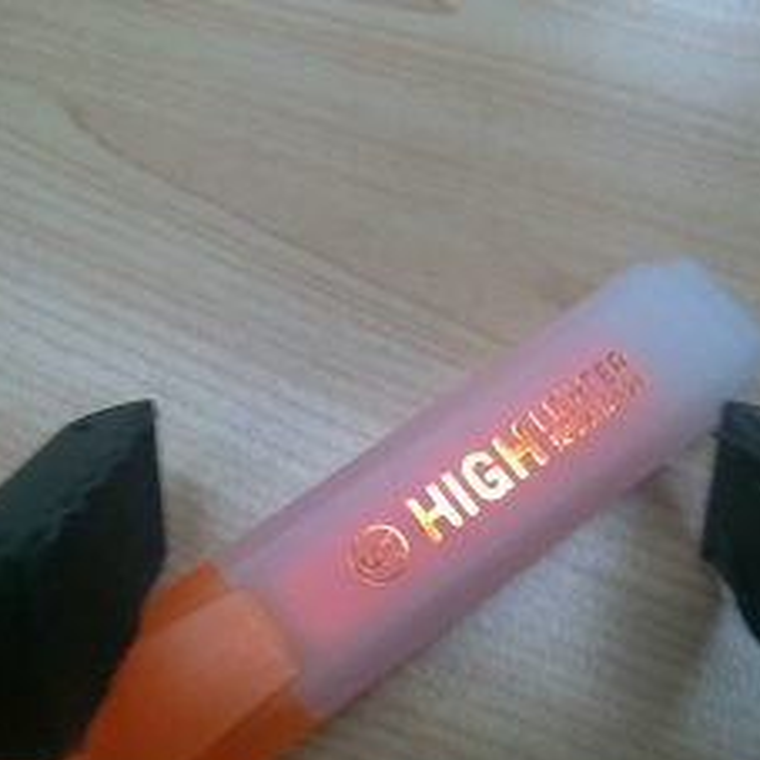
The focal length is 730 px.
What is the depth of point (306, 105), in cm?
13.4
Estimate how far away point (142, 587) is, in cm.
8.3
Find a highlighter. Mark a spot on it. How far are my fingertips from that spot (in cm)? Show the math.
Where the fingertips would meet: at (427, 443), depth ≈ 11.2 cm
Highlighter: at (289, 621), depth ≈ 7.9 cm
Ahead = object depth − fingertip depth = 7.9 − 11.2 = -3.3 cm
Right of the fingertips ≈ -1.8 cm
Down from the fingertips ≈ 1.7 cm
Distance = √(ahead² + right² + down²) = √((-3.3)² + (-1.8)² + 1.7²) = 4.1 cm
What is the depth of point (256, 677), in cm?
7.7
